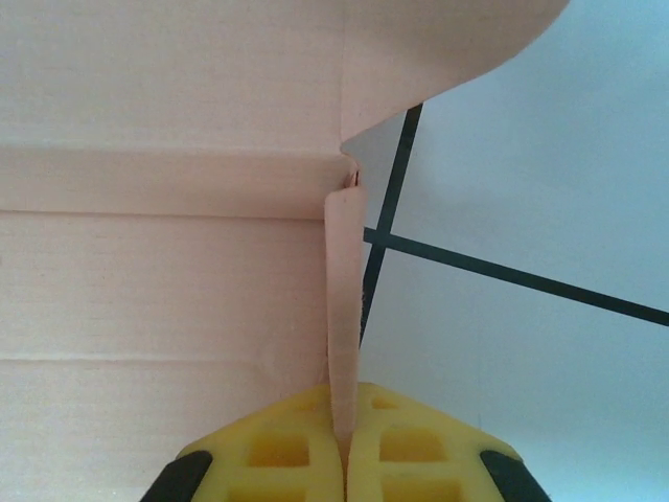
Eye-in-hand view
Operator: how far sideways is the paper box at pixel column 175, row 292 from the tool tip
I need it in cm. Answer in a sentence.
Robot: The lateral move that lines the hand up with the paper box at pixel column 175, row 292 is 4.4 centimetres left.
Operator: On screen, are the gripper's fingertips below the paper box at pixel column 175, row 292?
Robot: Yes.
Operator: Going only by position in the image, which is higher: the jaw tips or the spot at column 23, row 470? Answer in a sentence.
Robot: In the image, the jaw tips appear higher than the spot at column 23, row 470.
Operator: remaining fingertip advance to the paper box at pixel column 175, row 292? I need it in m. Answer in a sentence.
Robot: Along the gripper's pointing direction, the paper box at pixel column 175, row 292 lies ahead of the fingertips by 0.025 metres.
